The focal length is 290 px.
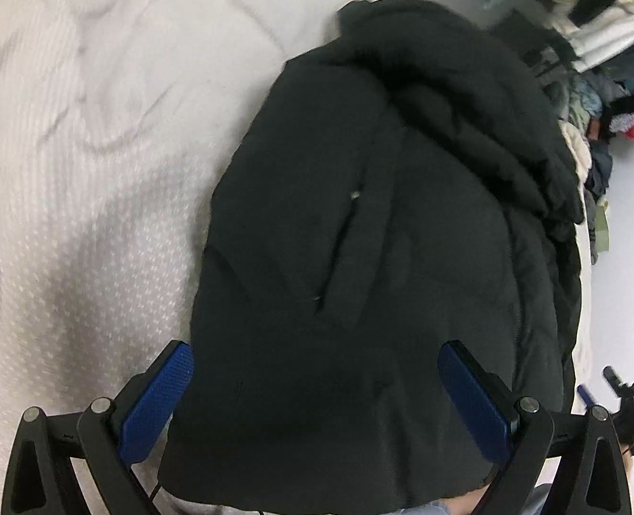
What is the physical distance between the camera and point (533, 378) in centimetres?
23.4

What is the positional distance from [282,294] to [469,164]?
0.251m

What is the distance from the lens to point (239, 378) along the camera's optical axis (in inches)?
5.55

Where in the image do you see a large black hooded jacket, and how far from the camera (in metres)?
(383, 241), 0.195 metres

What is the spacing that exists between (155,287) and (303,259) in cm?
9.1

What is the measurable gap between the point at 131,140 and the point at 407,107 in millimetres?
245

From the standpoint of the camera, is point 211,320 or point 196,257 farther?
point 196,257

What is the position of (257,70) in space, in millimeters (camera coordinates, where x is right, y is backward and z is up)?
(-57, -239, 180)

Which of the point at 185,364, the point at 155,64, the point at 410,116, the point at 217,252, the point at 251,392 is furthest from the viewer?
the point at 410,116

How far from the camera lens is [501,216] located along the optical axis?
288mm

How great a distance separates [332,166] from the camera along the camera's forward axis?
7.92 inches

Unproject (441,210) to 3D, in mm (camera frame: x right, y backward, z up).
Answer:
(107, -235, 40)

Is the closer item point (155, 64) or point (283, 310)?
point (283, 310)

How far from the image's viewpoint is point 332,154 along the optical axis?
205 millimetres

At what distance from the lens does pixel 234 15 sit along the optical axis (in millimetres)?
246

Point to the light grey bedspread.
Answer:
(59, 165)

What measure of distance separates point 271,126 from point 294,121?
1.9cm

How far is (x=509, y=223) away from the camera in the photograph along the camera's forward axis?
1.042ft

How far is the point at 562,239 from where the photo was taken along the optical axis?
1.245ft
